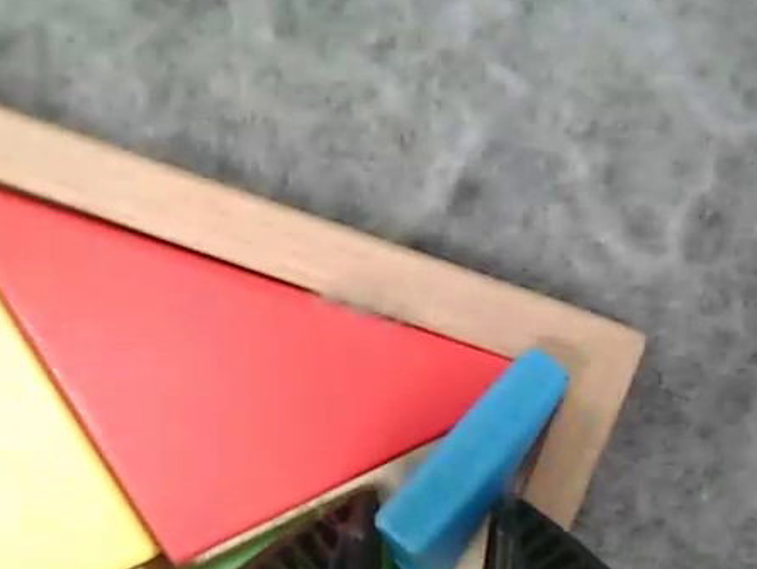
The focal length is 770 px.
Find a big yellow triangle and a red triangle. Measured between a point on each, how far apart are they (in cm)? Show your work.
Big yellow triangle: pixel (7, 515), depth: about 12.5 cm
Red triangle: pixel (233, 394), depth: about 12.1 cm
Offset in the image plane: about 4.2 cm
Depth offset = 12.5 - 12.1 = 0.4 cm
Straight-line distance = sqrt(offset in the image plane^2 + depth offset^2) = sqrt(4.2^2 + 0.4^2) = 4.2 cm
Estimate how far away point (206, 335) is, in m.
0.119
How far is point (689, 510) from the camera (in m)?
0.138
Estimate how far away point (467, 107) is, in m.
0.121
